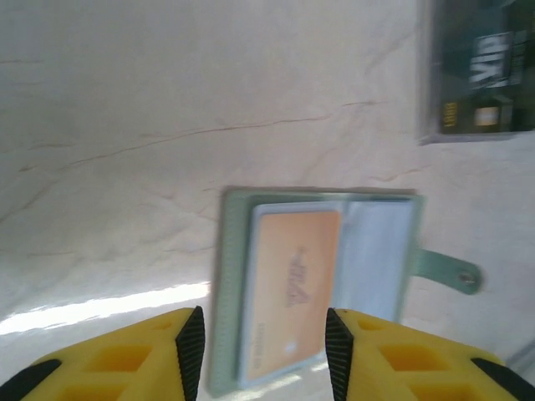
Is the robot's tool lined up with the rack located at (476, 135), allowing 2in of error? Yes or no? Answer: no
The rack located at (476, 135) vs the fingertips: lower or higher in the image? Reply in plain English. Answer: In the image, the rack located at (476, 135) appears higher than the fingertips.
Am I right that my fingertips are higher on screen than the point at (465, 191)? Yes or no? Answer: No.
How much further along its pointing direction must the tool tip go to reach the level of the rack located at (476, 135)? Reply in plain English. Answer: In the gripper's forward direction, the gap from the tips to the rack located at (476, 135) measures 14.2cm.
